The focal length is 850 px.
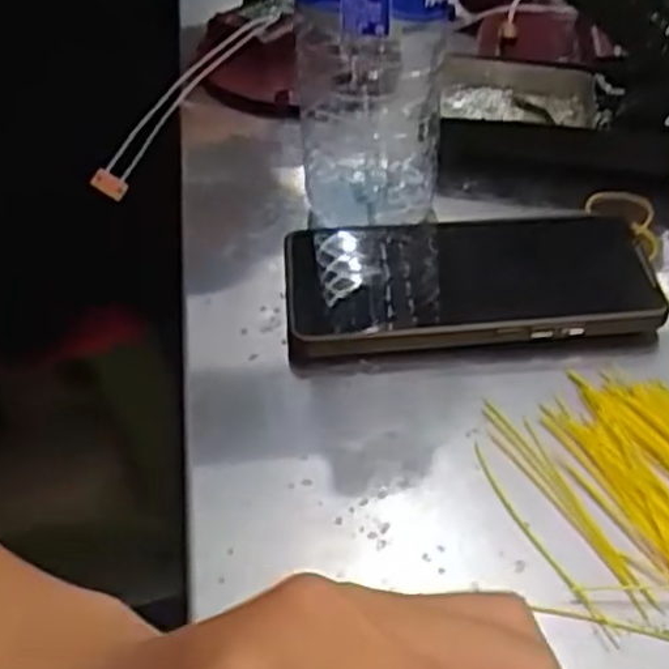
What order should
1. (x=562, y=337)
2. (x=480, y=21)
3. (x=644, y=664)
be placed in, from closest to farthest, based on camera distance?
1. (x=644, y=664)
2. (x=562, y=337)
3. (x=480, y=21)

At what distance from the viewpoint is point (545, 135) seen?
440 millimetres

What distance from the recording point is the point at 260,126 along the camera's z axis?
1.706 ft

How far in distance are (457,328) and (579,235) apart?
18.9cm

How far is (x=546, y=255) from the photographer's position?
1.708 feet

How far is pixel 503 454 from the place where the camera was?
318 mm

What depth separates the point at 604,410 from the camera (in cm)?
32.2

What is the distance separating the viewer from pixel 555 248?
515 mm

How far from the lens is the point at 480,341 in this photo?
0.354 meters

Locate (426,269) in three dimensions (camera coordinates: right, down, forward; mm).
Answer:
(49, -33, 443)

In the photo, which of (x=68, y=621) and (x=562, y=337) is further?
(x=562, y=337)

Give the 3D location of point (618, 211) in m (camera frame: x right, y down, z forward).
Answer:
(0.145, -0.063, 0.427)

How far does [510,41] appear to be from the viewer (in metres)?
0.536

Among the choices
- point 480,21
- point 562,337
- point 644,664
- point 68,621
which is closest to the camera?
point 68,621

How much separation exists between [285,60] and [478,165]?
15.1cm

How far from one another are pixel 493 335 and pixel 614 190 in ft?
0.454

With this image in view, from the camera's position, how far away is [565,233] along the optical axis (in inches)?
19.82

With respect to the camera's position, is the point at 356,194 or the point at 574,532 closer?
the point at 574,532

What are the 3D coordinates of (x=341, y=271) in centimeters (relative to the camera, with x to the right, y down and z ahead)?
(0.5, -3.3, 46.2)

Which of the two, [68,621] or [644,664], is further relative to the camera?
[644,664]

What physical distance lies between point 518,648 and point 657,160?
1.066ft

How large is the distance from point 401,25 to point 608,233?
0.691 ft

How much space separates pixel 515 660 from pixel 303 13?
11.09 inches
